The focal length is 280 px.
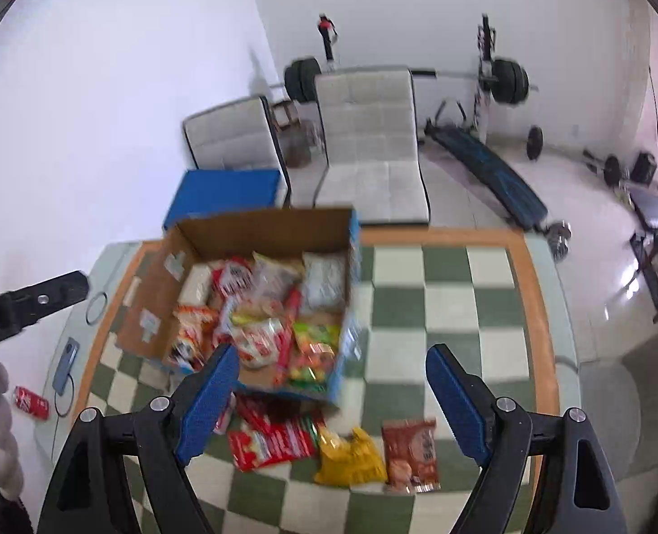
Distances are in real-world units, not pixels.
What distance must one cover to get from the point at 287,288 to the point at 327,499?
0.950 ft

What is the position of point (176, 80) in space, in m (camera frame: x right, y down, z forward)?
(-0.639, -0.786, 0.840)

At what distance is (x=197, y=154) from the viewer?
1034 mm

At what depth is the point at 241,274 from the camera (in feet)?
1.44

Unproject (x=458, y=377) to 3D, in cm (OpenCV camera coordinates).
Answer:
(4.5, 3.8, 8.4)

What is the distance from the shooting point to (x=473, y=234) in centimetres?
43.4

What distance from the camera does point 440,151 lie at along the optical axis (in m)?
1.80

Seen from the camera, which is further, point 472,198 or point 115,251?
point 472,198

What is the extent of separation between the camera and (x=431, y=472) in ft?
0.80

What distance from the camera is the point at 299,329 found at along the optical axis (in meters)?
0.36

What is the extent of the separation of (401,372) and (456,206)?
4.529ft

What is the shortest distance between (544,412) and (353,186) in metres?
0.96

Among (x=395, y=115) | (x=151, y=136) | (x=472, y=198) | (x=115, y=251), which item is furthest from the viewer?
(x=472, y=198)

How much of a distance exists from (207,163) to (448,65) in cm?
166.8

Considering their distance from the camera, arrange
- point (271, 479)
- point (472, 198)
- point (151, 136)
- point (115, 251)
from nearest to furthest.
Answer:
1. point (271, 479)
2. point (115, 251)
3. point (151, 136)
4. point (472, 198)

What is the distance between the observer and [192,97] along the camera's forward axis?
3.160ft

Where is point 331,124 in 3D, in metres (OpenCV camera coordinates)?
(0.010, -0.584, 1.034)

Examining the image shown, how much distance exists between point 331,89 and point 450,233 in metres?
0.82

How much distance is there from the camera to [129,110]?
664 millimetres

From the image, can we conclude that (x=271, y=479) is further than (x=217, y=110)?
No

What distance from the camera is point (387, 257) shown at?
440mm

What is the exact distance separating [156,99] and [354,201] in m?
0.89

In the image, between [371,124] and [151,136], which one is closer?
[151,136]
